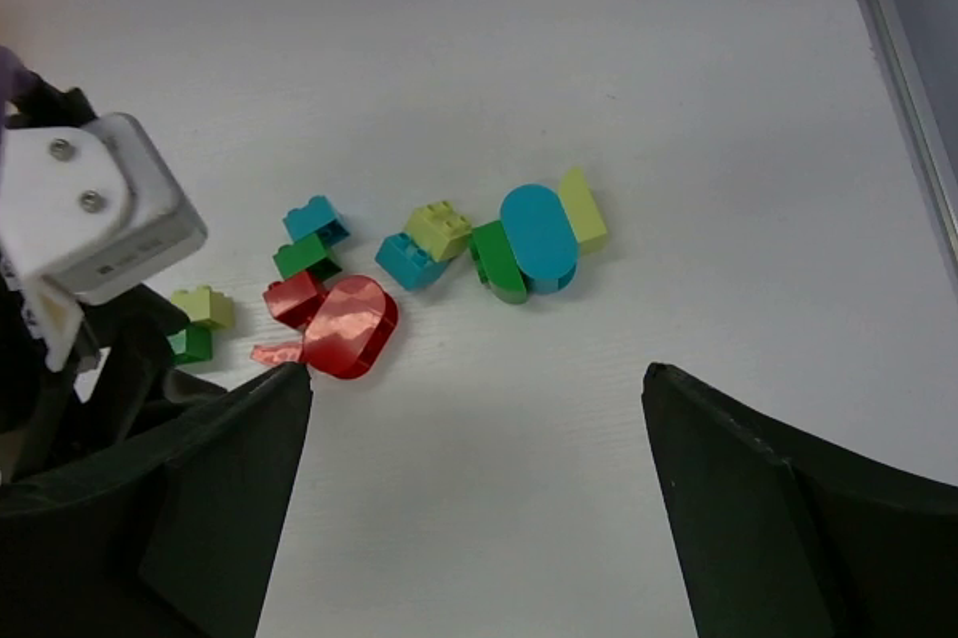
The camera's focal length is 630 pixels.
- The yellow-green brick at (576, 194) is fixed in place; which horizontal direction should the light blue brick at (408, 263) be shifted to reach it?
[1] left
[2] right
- [2]
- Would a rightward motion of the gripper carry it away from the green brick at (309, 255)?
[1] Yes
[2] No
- [1]
